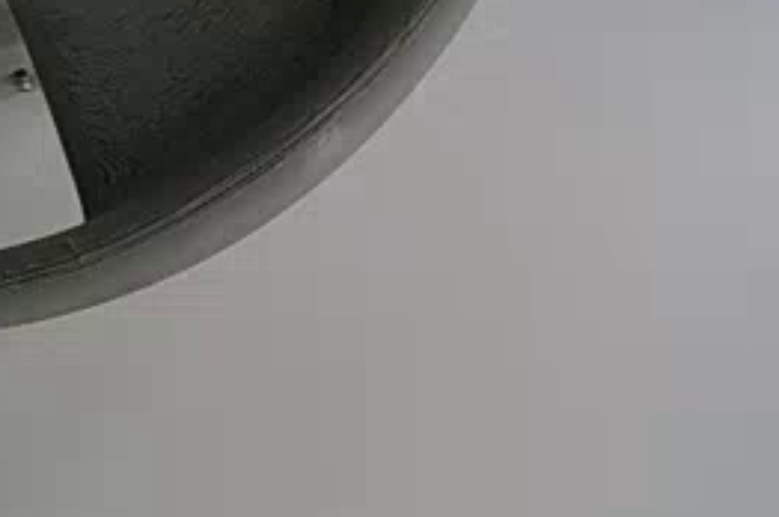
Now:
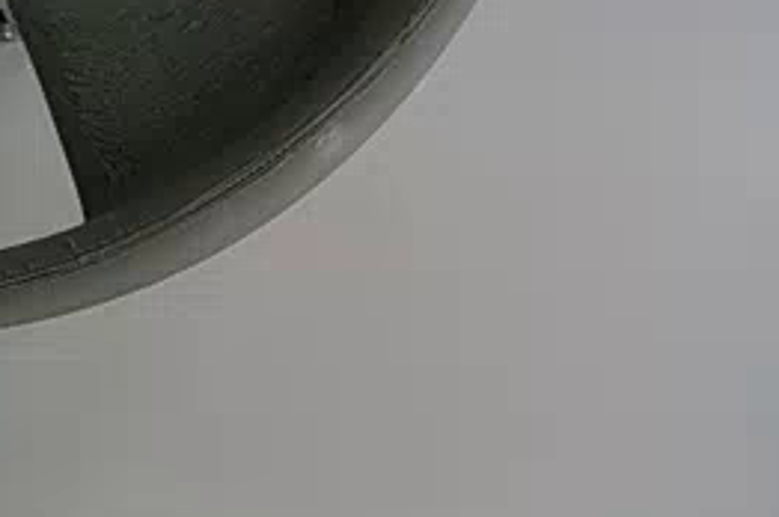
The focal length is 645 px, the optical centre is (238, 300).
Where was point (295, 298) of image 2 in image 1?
[285, 332]
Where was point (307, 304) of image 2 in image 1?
[296, 338]
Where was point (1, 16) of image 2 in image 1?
[22, 72]
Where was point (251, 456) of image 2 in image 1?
[241, 478]
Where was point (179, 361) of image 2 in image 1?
[176, 388]
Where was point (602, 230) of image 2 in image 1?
[572, 272]
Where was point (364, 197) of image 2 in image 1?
[351, 239]
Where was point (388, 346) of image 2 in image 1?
[370, 378]
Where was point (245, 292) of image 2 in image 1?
[238, 326]
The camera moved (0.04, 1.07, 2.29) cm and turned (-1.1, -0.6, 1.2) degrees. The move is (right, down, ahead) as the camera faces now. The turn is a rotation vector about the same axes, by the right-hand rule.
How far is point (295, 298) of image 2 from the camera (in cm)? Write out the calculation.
Match in image 1: (285, 332)
Lens distortion: small
Without the rotation = (285, 332) rotated by (1.1, 0.6, -1.2) degrees = (292, 319)
Shift in y = 319 - 298 = 21 px
Pixels from centre = 319 - 300 = 19 px
Depth = (focal length * move down - pixels from centre * move ahead) / shift = (645 * 1.07 - 19 * 2.29) / 21 = (690.15 - 43.51) / 21 = 646.64 / 21 = 30.8 cm
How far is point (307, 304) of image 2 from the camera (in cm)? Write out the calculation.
Match in image 1: (296, 338)
Lens distortion: small
Without the rotation = (296, 338) rotated by (1.1, 0.6, -1.2) degrees = (303, 324)
Shift in y = 324 - 304 = 20 px
Pixels from centre = 324 - 300 = 24 px
Depth = (focal length * move down - pixels from centre * move ahead) / shift = (645 * 1.07 - 24 * 2.29) / 20 = (690.15 - 54.96) / 20 = 635.19 / 20 = 31.8 cm
